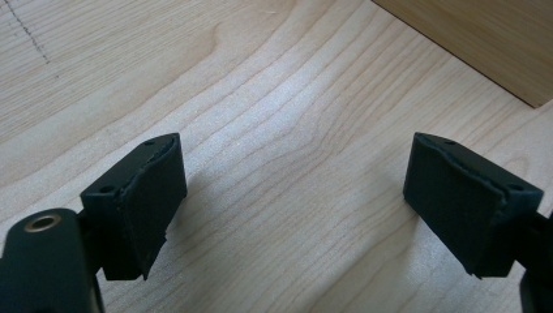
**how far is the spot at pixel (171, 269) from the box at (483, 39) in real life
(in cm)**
Best guess: 14.6 centimetres.

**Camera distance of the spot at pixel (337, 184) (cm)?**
Roughly 10.2 centimetres.

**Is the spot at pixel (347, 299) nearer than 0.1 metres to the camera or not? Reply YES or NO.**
YES

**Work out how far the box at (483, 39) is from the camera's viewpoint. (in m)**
I'd estimate 0.114 metres.

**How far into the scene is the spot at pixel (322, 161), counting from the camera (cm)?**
It's 10.6 centimetres away.

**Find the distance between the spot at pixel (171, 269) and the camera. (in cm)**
Close to 9.0 centimetres.

